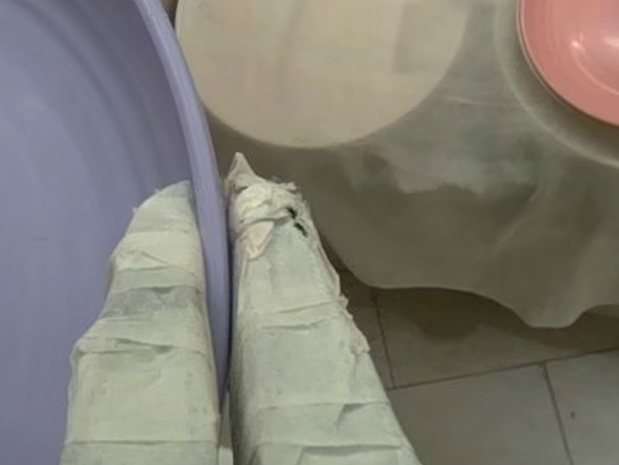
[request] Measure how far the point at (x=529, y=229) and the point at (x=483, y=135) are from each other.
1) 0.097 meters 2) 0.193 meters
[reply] 1)
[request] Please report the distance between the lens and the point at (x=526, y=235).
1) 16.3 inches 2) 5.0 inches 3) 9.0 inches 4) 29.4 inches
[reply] 4)
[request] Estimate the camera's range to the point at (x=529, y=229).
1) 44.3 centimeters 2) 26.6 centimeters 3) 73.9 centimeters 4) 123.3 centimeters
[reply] 3)
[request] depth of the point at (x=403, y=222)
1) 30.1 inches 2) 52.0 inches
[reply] 1)
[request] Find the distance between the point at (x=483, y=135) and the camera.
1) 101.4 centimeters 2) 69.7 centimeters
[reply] 2)
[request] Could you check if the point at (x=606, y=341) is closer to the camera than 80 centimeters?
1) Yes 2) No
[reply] 2)
